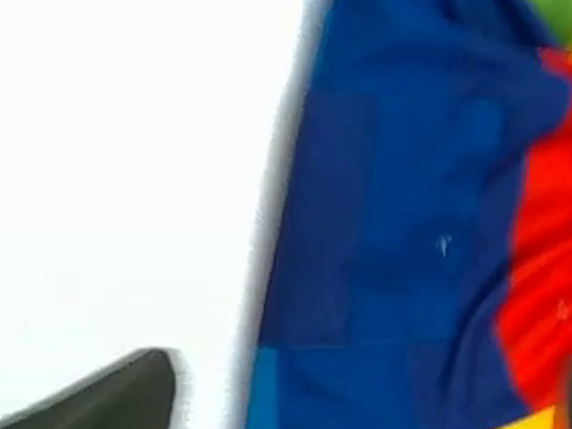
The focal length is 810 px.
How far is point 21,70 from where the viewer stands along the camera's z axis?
1.279ft

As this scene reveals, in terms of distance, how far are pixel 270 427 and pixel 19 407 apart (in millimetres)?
120

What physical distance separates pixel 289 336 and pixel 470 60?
0.17m

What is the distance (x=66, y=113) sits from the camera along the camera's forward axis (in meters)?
0.40

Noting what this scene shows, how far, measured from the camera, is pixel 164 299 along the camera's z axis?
1.346ft

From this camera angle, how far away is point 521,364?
43.3cm

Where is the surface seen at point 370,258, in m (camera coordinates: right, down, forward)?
(0.044, 0.023, 0.408)

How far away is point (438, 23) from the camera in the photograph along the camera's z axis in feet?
1.34

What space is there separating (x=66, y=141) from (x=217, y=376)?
0.449 ft

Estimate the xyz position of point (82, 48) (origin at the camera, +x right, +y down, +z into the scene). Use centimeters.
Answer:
(-9.3, -7.7, 39.7)

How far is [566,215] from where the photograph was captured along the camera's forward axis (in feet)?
1.44

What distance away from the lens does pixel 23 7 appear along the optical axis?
0.39 m

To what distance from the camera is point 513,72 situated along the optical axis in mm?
415

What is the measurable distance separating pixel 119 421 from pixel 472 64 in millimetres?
327

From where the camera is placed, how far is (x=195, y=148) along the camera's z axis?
41.3 centimetres

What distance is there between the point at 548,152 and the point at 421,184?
0.08 m

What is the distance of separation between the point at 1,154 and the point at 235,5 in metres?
0.13

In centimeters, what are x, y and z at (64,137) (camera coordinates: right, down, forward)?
(-10.2, -3.5, 39.5)
